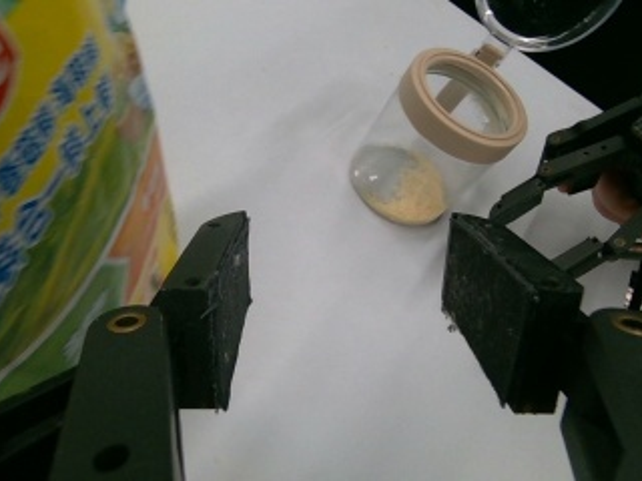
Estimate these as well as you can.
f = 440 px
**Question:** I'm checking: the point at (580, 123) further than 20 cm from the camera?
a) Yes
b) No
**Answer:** a) Yes

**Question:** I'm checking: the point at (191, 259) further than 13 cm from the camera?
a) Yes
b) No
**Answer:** b) No

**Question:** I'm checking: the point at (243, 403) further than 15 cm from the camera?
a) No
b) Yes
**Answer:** b) Yes

